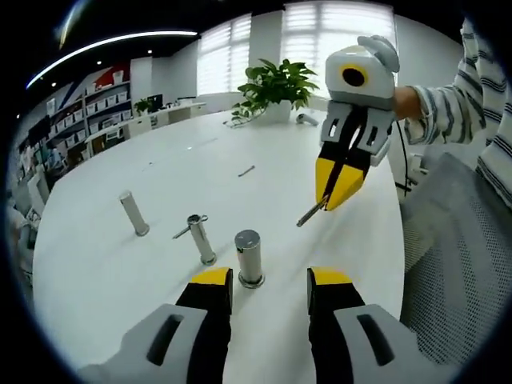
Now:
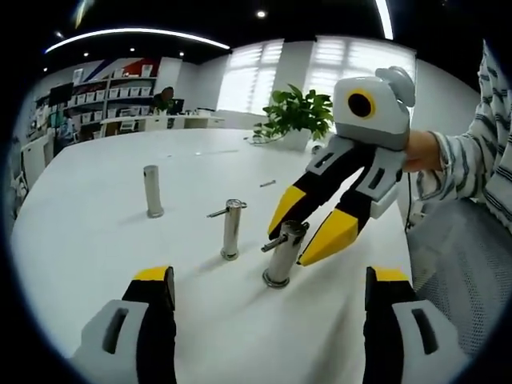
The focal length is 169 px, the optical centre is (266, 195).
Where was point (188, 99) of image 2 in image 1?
[166, 93]
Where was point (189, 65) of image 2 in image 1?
[160, 59]
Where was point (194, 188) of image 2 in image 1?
[175, 194]
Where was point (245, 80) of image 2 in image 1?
[219, 61]
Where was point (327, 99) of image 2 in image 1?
[303, 66]
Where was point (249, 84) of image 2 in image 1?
[224, 64]
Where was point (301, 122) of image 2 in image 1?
[279, 95]
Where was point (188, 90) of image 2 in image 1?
[164, 83]
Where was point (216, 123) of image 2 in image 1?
[199, 109]
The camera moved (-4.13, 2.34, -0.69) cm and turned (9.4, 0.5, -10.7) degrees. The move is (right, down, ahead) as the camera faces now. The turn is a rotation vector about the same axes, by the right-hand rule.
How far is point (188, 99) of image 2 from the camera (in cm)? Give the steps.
In image 1: (166, 93)
Lens distortion: too large to triangulate
Depth ≈ 431.0 cm
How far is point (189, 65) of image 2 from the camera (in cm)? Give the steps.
In image 1: (160, 59)
Lens distortion: too large to triangulate
Depth ≈ 374.6 cm
